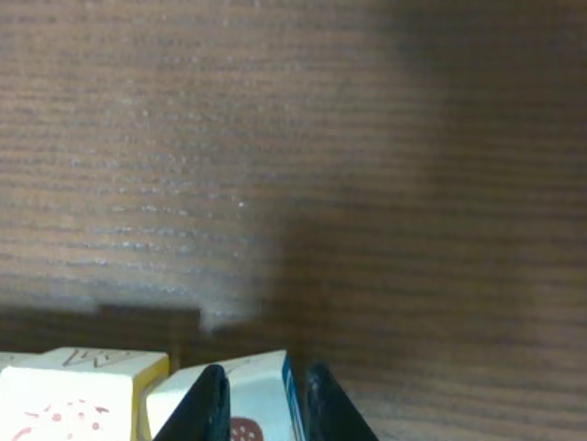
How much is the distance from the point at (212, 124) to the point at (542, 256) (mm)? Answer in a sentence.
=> That's roughly 96 mm.
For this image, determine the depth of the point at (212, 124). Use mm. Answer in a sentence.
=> Its depth is about 137 mm.
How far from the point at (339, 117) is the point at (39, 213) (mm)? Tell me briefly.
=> Close to 90 mm.
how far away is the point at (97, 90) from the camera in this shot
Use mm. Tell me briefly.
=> 139 mm from the camera.
